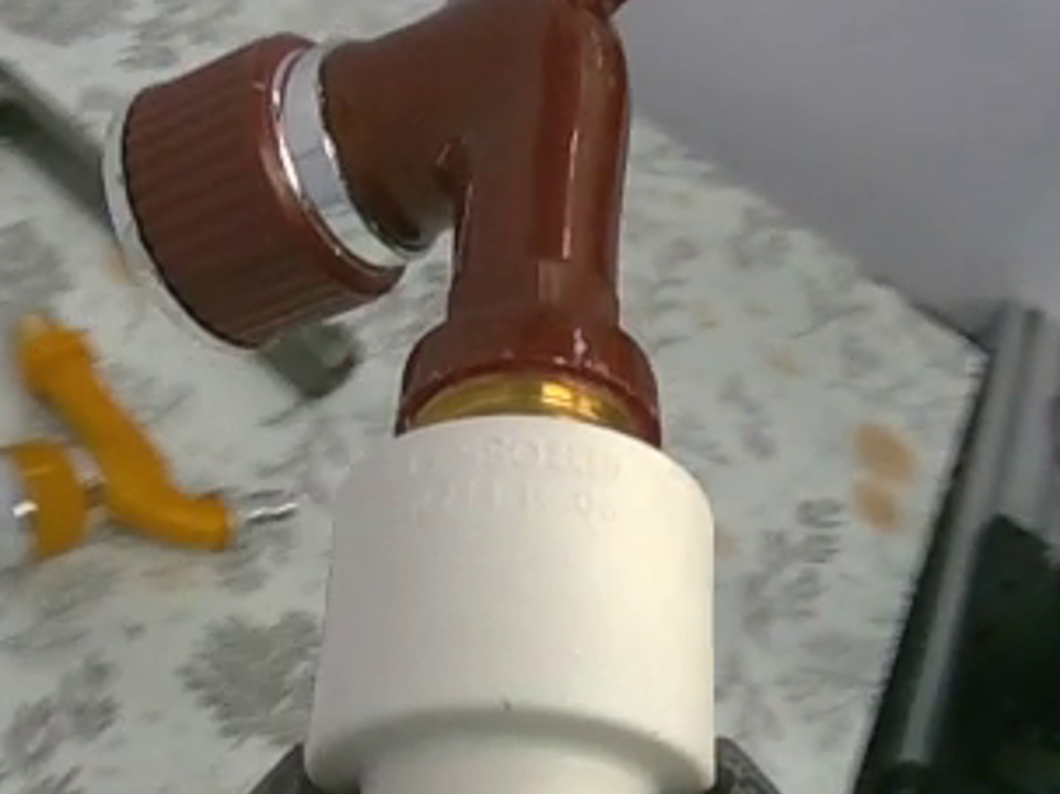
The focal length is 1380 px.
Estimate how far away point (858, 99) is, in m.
0.770
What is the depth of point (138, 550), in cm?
46.9
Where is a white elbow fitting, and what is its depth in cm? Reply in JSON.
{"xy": [512, 676], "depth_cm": 11.1}
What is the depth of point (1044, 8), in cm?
70.9
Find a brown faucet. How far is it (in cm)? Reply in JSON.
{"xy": [281, 173], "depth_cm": 17.3}
